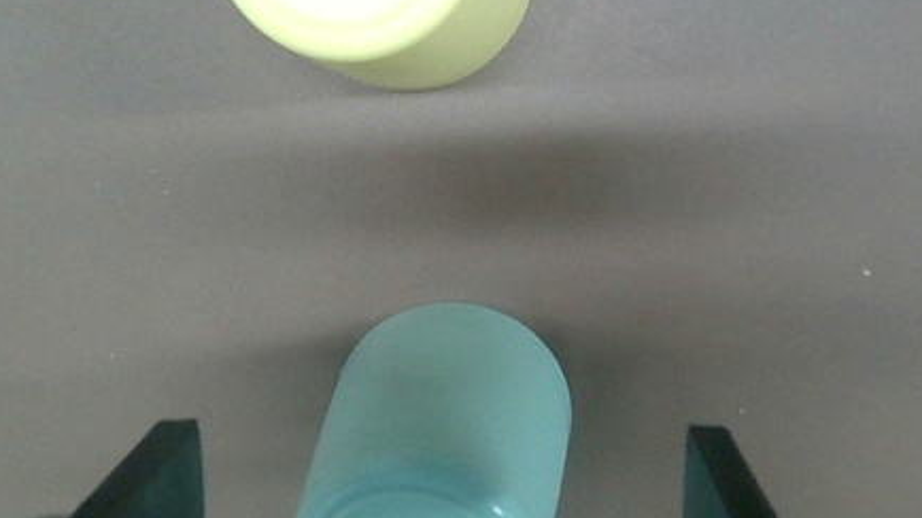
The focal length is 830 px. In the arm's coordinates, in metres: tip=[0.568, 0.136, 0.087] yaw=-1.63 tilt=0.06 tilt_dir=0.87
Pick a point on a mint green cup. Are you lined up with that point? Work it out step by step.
Mint green cup: pixel (436, 485)
Where the gripper would land: (474, 355)
Offset right in the picture ≈ -0.004 m
Offset up in the picture ≈ -0.012 m
Picture right, in the arm's axes = (cos(yaw), sin(yaw)) = (cos(-1.63), sin(-1.63)) = (-0.059, -0.998)
Picture up, in the arm's axes = (-sin(yaw), cos(yaw)) = (0.998, -0.059)
Move = offset right × picture right + offset up × picture up = -0.004 × (-0.059, -0.998) + (-0.012) × (0.998, -0.059) = (-0.012, 0.005) m
New position = tip + move = (0.568, 0.136) + (-0.012, 0.005) = (0.556, 0.141) m
Distance to move = √((-0.012)² + 0.005²) = 0.013 m
Lined up (within 0.02 m)? 0.013 < 0.02, so yes
